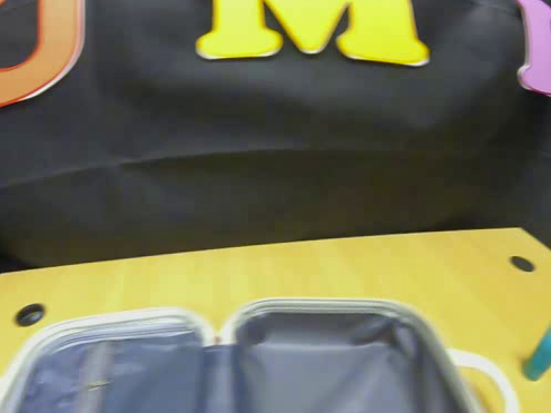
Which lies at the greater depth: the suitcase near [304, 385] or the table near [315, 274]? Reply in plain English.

Of the two, the suitcase near [304, 385] and the table near [315, 274], the farther is the table.

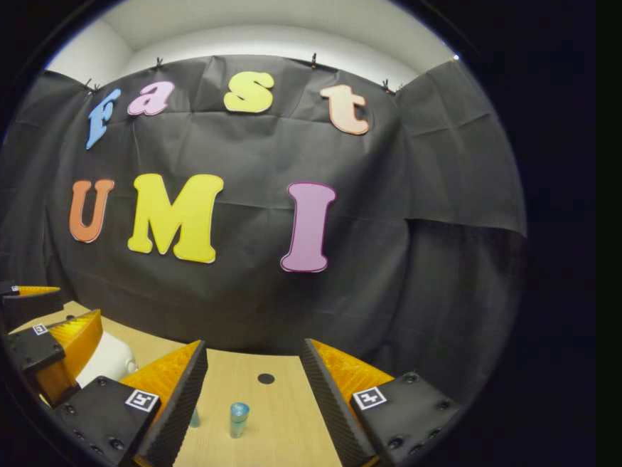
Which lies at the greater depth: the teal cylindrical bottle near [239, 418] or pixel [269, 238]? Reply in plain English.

Of the two, the teal cylindrical bottle near [239, 418] and pixel [269, 238], the farther is pixel [269, 238].

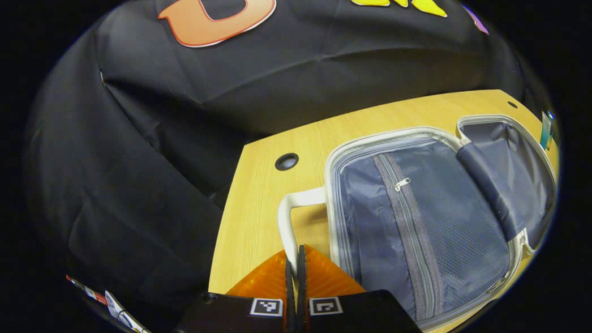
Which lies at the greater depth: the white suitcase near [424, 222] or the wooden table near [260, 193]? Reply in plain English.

Of the two, the white suitcase near [424, 222] and the wooden table near [260, 193], the farther is the wooden table.

